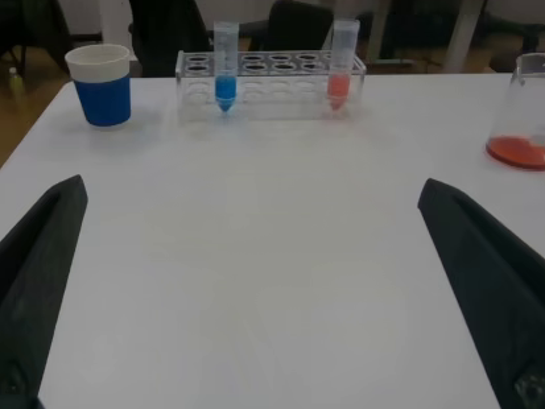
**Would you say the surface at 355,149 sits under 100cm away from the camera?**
yes

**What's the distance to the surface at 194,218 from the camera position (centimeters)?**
40.0cm

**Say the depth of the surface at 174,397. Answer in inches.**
10.2in

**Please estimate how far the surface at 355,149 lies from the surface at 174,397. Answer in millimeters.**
360mm

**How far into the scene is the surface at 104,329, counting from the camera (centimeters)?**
29.3cm

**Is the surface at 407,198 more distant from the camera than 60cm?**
no

